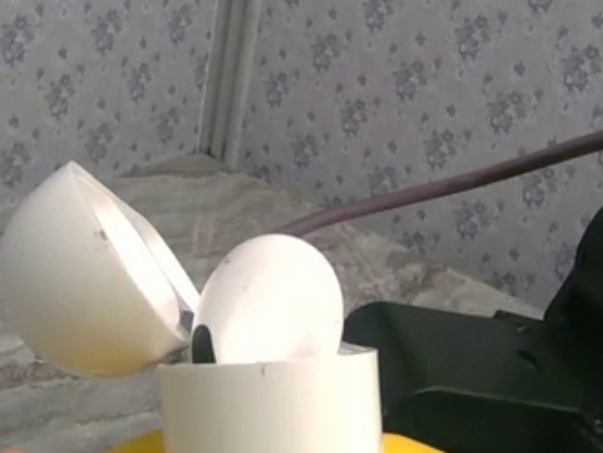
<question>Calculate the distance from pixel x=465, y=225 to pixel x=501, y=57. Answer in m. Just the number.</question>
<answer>0.196</answer>
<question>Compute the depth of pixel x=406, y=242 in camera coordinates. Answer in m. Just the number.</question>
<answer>0.901</answer>
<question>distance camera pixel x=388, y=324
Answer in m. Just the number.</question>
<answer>0.189</answer>
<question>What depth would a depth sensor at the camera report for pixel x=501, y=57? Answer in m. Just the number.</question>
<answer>0.772</answer>
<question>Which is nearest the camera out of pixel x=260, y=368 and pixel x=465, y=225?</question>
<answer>pixel x=260, y=368</answer>
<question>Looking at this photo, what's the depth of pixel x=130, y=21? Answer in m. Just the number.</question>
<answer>0.792</answer>
